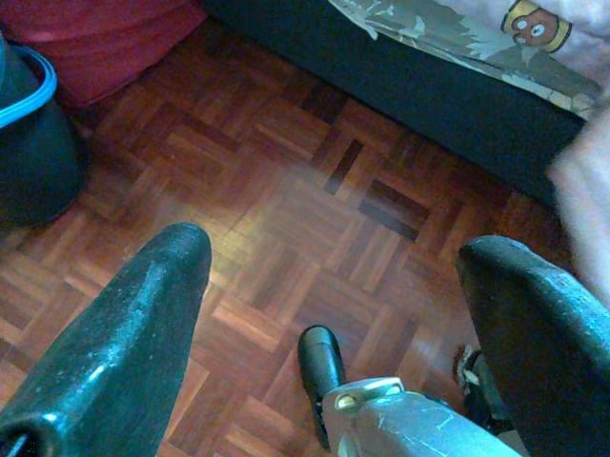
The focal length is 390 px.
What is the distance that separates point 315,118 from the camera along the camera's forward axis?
29.87 inches

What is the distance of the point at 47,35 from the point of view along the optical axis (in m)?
0.546

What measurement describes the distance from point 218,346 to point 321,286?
0.203 m

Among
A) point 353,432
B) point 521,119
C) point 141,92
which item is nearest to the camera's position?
point 353,432

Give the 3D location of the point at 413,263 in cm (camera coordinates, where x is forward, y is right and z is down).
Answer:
(70.5, 19.7, 6.7)

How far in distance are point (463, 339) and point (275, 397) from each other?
345 mm

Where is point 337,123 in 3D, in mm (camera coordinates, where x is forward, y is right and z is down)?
(759, 62, -207)

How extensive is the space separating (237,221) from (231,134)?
0.572ft

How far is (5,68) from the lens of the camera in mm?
439

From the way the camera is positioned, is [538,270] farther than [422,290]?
No

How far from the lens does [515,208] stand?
2.444 feet

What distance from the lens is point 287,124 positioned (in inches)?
29.58

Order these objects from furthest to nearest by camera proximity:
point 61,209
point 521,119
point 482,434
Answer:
1. point 61,209
2. point 521,119
3. point 482,434

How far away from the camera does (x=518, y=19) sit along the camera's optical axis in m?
0.439

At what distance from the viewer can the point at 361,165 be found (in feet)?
2.439

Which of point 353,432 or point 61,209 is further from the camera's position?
point 61,209

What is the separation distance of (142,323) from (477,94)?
617 mm

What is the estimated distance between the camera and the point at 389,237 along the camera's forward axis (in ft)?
2.342

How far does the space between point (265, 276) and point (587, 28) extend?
1.818 feet

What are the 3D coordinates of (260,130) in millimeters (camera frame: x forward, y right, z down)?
(744, -89, -188)

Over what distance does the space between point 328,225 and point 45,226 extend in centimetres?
50.0

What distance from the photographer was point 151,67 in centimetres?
75.3

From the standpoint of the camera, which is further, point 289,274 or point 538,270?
point 289,274
